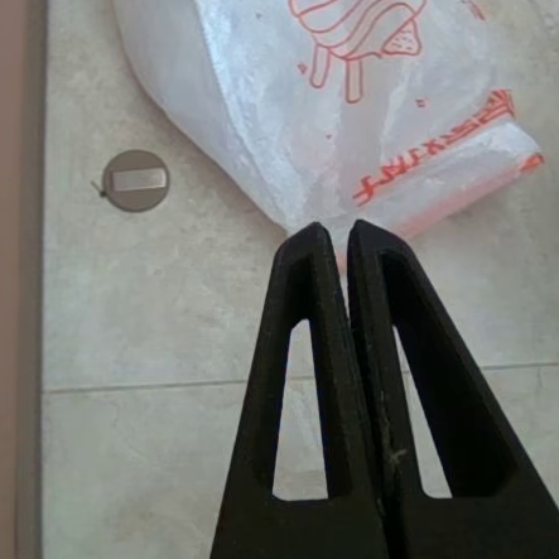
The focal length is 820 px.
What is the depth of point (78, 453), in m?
0.65
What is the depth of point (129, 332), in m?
0.68
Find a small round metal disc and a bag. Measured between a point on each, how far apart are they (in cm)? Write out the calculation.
Small round metal disc: at (135, 173), depth ≈ 72.9 cm
Bag: at (298, 13), depth ≈ 67.3 cm
Offset across the image ≈ 19.0 cm
Depth offset = 72.9 - 67.3 = 5.6 cm
Straight-line distance = sqrt(offset across the image^2 + depth offset^2) = sqrt(19.0^2 + 5.6^2) = 19.8 cm
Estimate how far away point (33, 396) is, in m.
0.63
